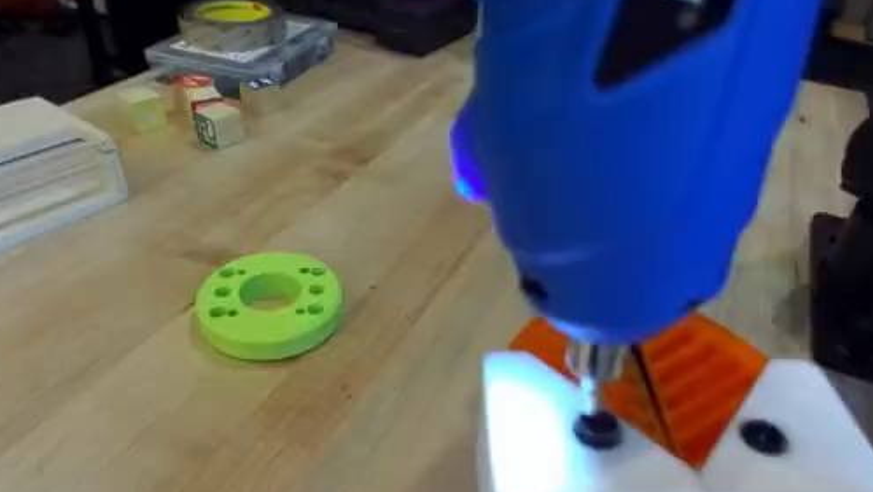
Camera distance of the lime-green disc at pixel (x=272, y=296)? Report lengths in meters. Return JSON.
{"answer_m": 0.419}
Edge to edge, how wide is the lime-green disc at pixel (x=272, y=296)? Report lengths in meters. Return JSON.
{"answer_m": 0.086}
